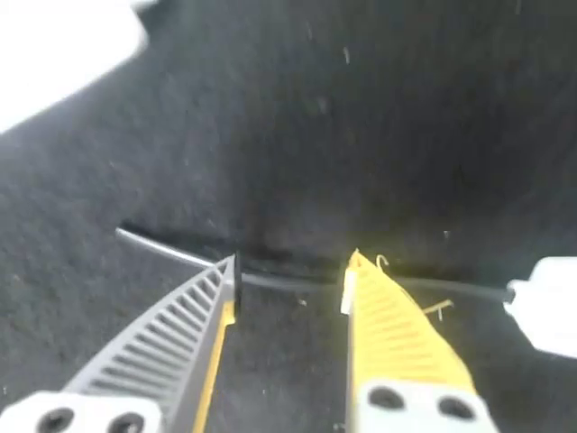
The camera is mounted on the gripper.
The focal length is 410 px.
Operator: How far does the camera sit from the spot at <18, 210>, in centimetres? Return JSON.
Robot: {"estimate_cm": 12.1}
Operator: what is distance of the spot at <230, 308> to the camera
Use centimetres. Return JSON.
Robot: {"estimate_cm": 10.9}
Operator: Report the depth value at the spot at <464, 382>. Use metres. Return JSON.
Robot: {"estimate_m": 0.079}
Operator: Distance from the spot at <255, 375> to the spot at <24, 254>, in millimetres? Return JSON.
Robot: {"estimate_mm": 90}
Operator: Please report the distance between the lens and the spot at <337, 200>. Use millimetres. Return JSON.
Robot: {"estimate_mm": 124}
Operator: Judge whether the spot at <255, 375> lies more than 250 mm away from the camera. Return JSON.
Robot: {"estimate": false}
